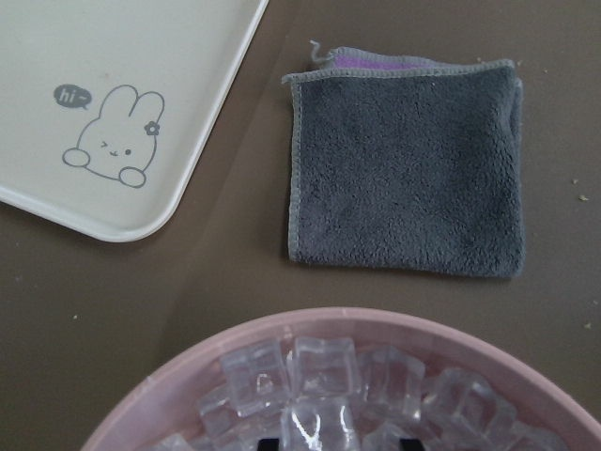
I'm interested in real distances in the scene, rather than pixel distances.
The distance separating point (492, 222) and point (283, 241) is roughly 11.2 cm.
The distance from point (383, 122) to point (351, 90) is 2.7 cm.
For point (283, 241) versus point (40, 95), closer to the camera is point (283, 241).
The distance between the camera and point (383, 122) comes out to 25.0 cm.
Of point (482, 359) and point (351, 90), the one sitting further away is point (351, 90).
